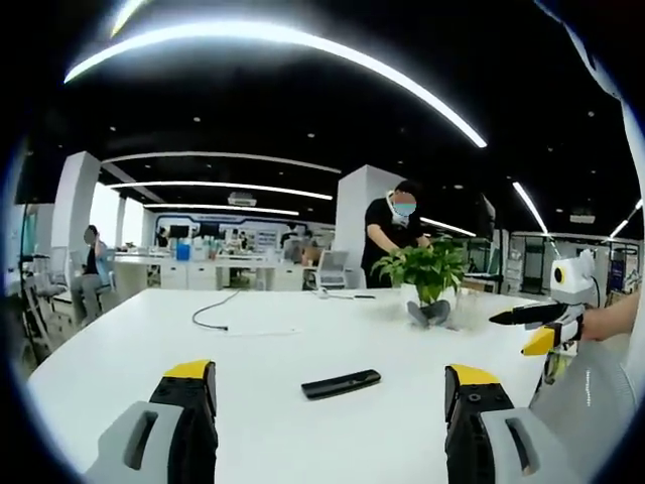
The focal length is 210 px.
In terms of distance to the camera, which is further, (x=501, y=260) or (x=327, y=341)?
(x=501, y=260)

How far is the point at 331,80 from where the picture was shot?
1633mm

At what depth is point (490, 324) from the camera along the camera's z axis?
0.657 m

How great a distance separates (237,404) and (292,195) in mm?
5368

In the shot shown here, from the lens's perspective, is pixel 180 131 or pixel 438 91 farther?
pixel 180 131

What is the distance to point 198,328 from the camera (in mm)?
509

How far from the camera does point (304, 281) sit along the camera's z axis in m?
3.093

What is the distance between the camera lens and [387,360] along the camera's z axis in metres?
0.448

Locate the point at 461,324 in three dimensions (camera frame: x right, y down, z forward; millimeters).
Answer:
(446, 222, 634)

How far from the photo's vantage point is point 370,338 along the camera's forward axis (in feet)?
1.924

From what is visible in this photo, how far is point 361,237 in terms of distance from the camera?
11.151 ft

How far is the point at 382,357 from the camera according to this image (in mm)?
465

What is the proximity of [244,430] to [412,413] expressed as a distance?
252 millimetres

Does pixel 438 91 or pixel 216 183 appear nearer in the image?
pixel 438 91

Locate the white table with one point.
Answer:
(151, 338)

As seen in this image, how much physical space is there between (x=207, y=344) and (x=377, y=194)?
3457 mm

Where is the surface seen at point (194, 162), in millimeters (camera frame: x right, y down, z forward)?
(-2789, -1952, 3222)

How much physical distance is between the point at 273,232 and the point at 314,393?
547.7 cm
